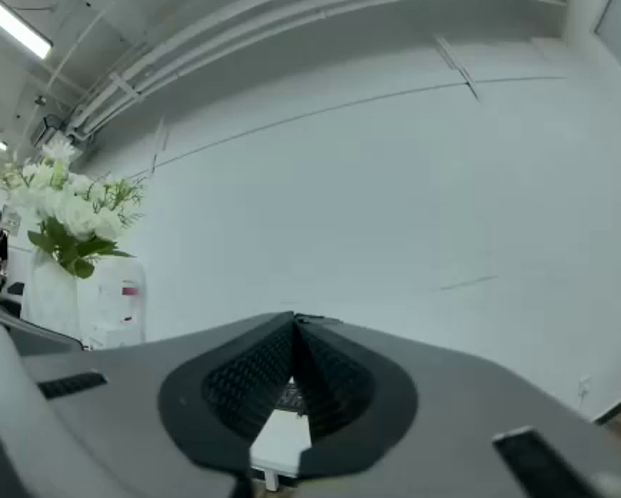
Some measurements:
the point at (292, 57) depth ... 1.67 m
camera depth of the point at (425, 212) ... 1.16 m
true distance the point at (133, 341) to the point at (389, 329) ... 1.96 m
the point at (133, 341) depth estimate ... 1.50 m
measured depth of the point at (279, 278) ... 1.31 m
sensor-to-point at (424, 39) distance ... 1.33 m
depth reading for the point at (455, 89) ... 1.20 m
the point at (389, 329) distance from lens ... 1.11 m
